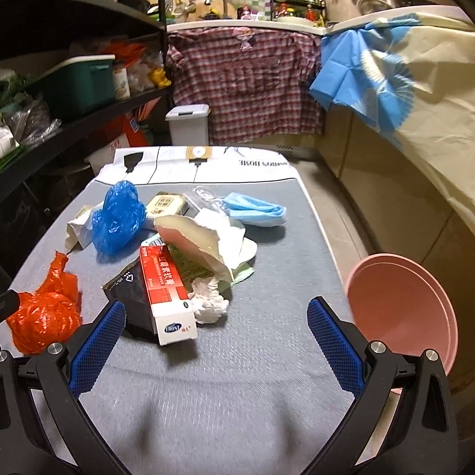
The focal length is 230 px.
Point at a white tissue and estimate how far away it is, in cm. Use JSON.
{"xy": [209, 301], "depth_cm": 19.9}
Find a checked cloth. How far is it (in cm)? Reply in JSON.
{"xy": [244, 91], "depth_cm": 96.3}
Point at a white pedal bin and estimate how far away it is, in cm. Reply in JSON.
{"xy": [187, 124], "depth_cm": 91.6}
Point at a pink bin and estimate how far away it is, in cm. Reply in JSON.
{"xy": [402, 307], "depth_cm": 31.7}
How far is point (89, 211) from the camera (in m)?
0.304
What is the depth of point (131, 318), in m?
0.191
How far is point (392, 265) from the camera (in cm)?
30.9
